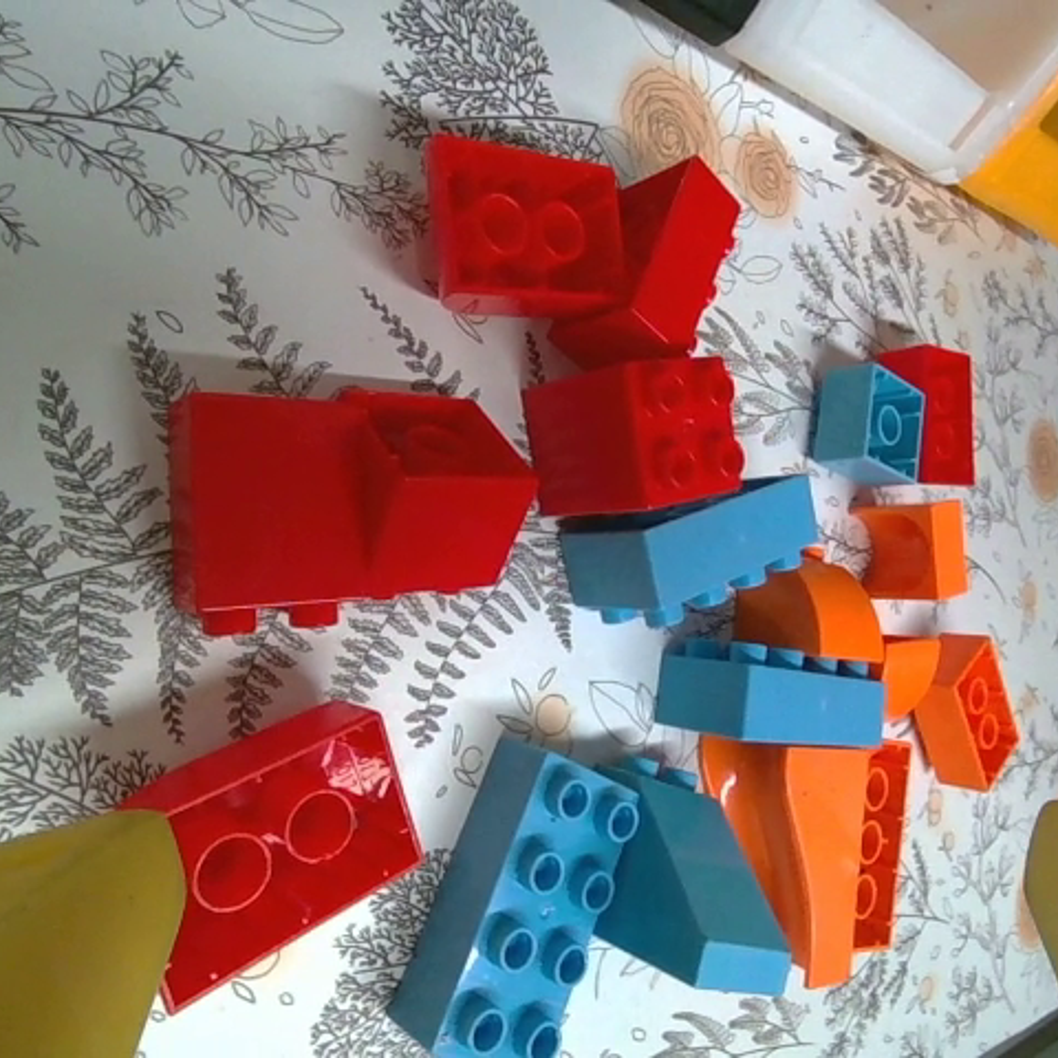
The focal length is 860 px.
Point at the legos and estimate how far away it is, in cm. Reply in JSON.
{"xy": [646, 574], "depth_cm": 19.4}
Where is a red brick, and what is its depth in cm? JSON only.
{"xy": [283, 849], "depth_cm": 14.9}
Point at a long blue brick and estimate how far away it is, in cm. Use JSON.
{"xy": [525, 915], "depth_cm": 18.3}
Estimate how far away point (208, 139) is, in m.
0.163
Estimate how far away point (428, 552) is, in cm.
17.0
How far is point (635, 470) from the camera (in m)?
0.183
